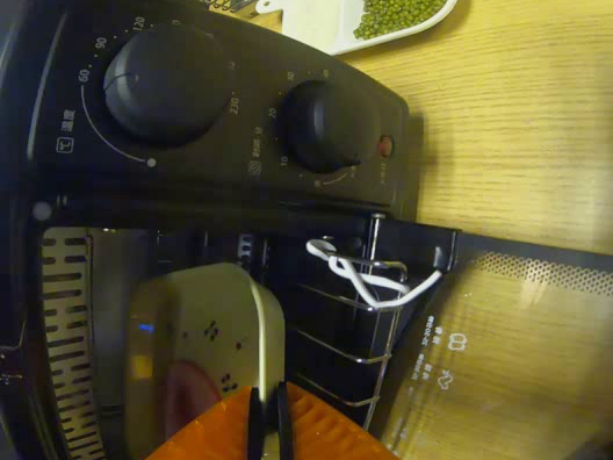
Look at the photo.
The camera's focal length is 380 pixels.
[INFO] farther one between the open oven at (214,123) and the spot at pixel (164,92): The open oven at (214,123).
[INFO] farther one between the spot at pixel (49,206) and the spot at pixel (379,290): The spot at pixel (379,290).
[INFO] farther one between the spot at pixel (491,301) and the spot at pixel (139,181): The spot at pixel (491,301).
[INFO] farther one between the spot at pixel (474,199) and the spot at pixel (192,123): The spot at pixel (474,199).
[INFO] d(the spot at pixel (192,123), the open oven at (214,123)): 1.3 cm.
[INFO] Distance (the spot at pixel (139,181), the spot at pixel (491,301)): 15.4 cm.
